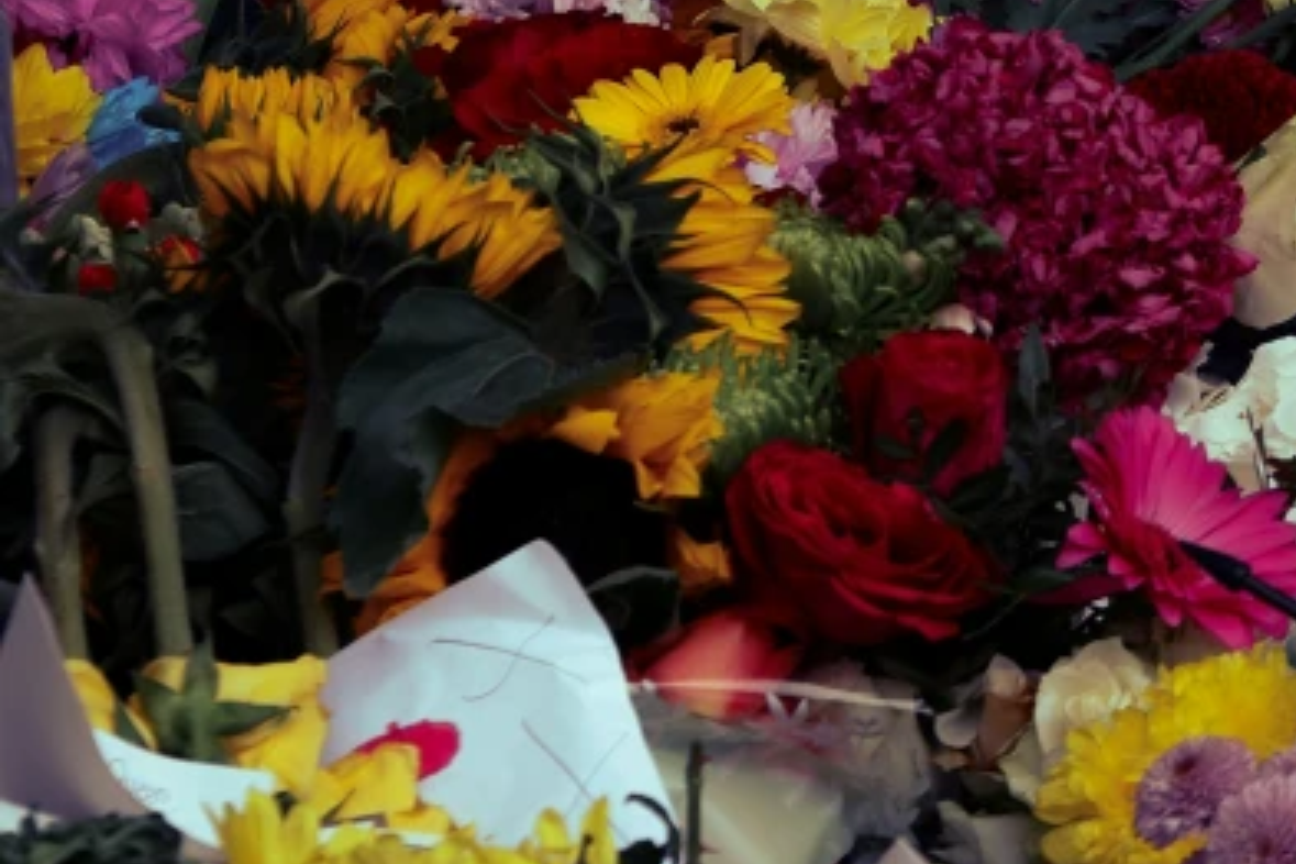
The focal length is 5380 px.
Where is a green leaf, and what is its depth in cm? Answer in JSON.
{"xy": [420, 413], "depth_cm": 168.6}
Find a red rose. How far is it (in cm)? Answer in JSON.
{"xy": [849, 552], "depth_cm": 174.3}
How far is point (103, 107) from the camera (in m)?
1.952
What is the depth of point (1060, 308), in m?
1.849
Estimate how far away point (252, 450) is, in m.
1.739
